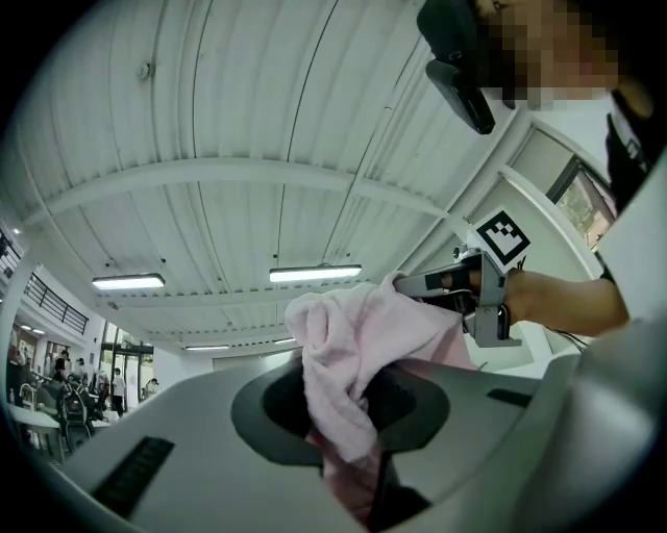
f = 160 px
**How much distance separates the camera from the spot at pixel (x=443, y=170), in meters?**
~1.541 meters

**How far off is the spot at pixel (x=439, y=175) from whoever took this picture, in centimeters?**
~159.6 centimeters

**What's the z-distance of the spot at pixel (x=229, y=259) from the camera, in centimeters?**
~172.2 centimeters

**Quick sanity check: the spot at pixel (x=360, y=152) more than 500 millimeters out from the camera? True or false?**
true

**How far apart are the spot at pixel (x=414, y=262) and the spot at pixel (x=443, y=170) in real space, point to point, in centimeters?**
~157.5 centimeters

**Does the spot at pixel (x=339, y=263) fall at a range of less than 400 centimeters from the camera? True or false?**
true

